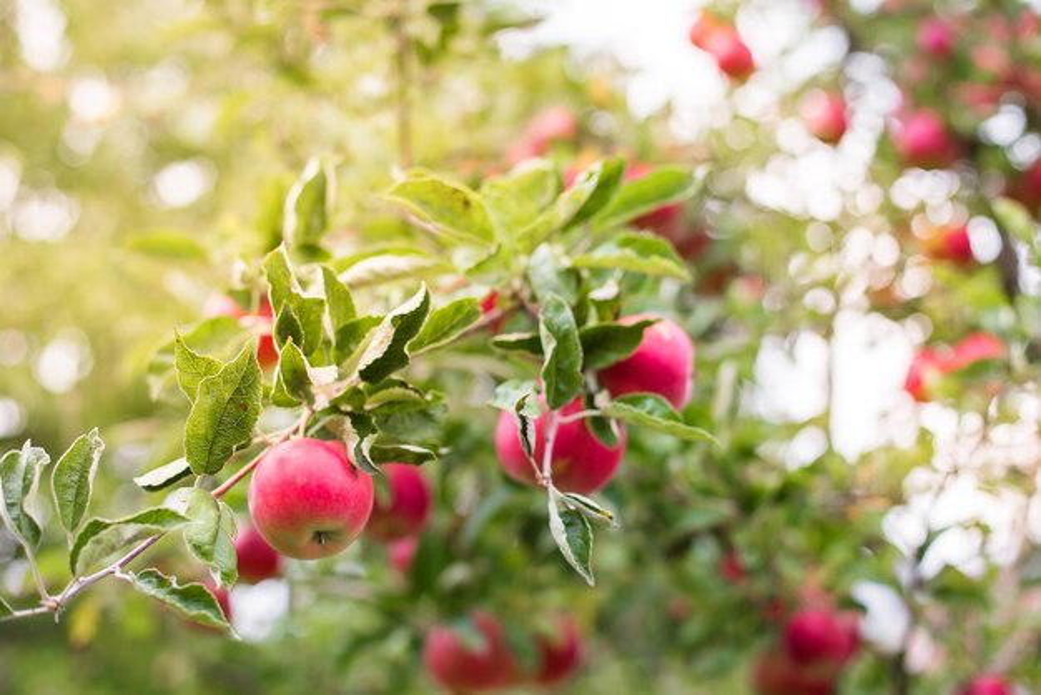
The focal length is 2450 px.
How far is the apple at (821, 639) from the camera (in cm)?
195.4
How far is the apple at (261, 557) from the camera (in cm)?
168.2
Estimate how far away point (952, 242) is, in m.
2.603
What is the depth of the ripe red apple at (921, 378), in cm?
225.0
